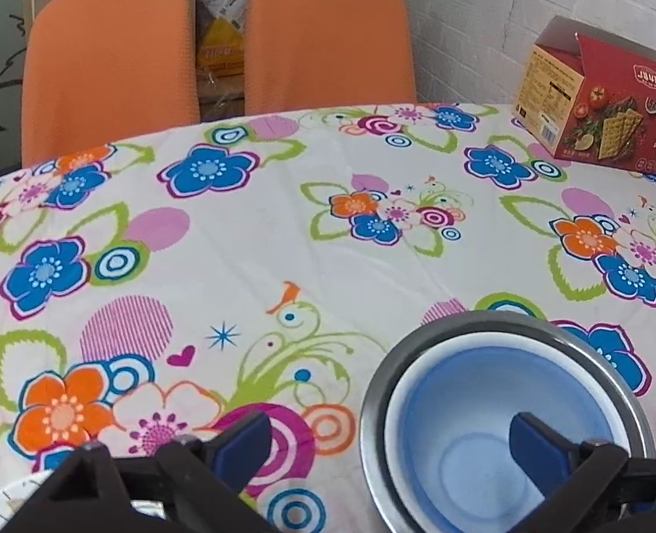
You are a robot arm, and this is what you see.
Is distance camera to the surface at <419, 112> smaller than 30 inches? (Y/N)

Y

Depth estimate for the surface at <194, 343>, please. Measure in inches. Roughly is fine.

10

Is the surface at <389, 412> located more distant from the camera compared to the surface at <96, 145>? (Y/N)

N

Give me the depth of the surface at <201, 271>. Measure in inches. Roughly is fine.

12

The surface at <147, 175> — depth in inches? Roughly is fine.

15

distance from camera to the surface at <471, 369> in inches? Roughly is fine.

8

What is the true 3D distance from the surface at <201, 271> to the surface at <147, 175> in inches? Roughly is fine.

6

